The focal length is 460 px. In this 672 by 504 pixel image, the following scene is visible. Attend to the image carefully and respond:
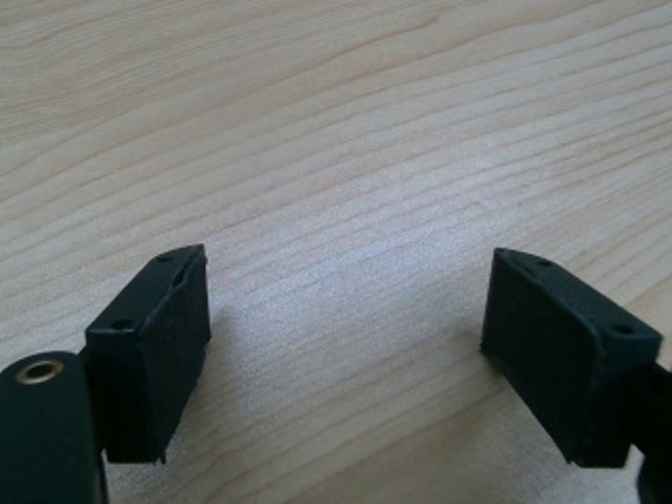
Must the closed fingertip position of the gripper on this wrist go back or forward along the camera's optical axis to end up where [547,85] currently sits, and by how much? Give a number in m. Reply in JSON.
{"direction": "forward", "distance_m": 0.041}

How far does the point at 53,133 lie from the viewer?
0.435 feet

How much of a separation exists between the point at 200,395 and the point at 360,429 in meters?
0.04

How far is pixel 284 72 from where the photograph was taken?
5.97 inches

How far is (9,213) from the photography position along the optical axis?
0.12m

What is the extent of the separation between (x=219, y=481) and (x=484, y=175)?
0.10 metres

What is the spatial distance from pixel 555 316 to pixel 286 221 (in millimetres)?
71

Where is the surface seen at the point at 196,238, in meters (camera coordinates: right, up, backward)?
(-0.037, 0.004, -0.117)

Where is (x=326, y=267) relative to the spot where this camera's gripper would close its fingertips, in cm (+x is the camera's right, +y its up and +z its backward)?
(-0.4, 0.4, -0.2)

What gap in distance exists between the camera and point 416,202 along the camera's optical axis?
12.8cm

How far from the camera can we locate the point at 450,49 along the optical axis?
0.532ft

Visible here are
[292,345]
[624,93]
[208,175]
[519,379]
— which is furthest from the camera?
[624,93]

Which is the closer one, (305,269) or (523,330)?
(523,330)

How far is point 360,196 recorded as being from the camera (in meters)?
0.13

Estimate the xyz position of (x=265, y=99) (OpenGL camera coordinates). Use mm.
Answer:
(-23, 49, -145)

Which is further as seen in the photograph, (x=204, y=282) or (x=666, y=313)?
(x=666, y=313)

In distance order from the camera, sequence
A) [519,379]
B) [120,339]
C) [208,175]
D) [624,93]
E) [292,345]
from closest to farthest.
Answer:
[120,339] → [519,379] → [292,345] → [208,175] → [624,93]

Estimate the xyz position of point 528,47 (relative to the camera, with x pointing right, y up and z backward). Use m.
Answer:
(0.067, 0.072, -0.165)

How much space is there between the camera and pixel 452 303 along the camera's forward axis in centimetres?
11.3

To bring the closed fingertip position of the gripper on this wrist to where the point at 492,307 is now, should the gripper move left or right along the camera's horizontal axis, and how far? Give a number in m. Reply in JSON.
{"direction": "right", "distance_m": 0.029}

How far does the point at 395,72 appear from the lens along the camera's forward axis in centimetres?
15.5

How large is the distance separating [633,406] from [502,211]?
0.07 metres

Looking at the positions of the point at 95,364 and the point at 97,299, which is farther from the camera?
the point at 97,299

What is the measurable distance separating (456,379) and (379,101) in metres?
0.09

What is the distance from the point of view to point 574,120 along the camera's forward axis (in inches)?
5.81

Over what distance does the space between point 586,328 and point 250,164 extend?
3.76 inches

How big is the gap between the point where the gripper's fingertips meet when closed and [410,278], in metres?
0.02
